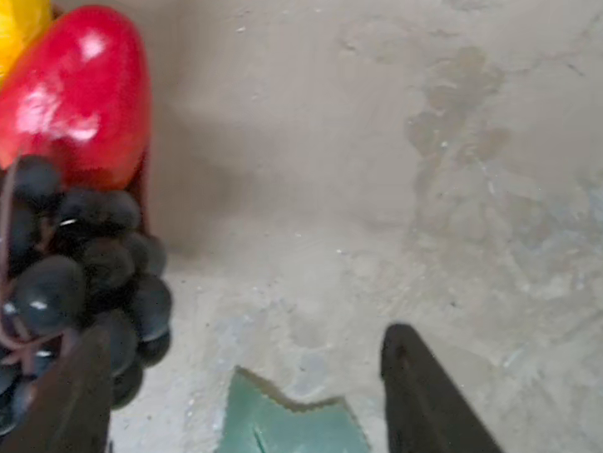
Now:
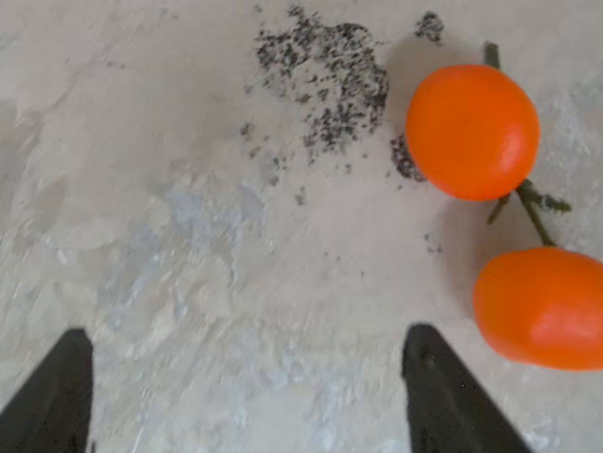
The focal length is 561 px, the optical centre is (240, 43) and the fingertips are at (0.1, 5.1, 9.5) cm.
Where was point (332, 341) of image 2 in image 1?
out of view
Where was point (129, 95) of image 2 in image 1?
[580, 99]
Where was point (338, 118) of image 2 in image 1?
out of view
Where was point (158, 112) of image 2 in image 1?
[601, 126]
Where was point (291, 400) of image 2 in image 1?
out of view
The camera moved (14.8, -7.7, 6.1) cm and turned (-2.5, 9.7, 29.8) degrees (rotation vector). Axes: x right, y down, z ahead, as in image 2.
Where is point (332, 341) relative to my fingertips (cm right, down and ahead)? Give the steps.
In image 1: out of view, so can't triangulate
Depth by eye: about 19.5 cm
Right of the camera: about 3.2 cm
Down from the camera: about 9.7 cm
From the fingertips = (right, down, depth) - fingertips = (3.2, 9.7, 19.5) - (0.1, 5.1, 9.5) = (3.1, 4.6, 10.0) cm
Is that point where the fingertips would close? no
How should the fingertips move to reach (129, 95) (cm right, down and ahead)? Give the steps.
In image 1: (580, 99)
Lens distortion: small
With the camera's turn undone = (580, 99) rotated by (2.5, -9.7, -29.8) degrees = (444, -68)
Disparity in x = 444 - 129 = 315 px
Pixels from centre = 444 - 240 = 204 px
Depth = (focal length * move right - pixels from centre * move ahead) / disparity = (561 * 14.8 - 204 * 6.1) / 315 = (8302.8 - 1244.4) / 315 = 7058.4 / 315 = 22.4 cm
Right of the camera: about -4.4 cm
Down from the camera: about 1.9 cm
From the fingertips = (right, down, depth) - fingertips = (-4.4, 1.9, 22.4) - (0.1, 5.1, 9.5) = (-4.5, -3.2, 12.9) cm
Is that point where the fingertips would close? no
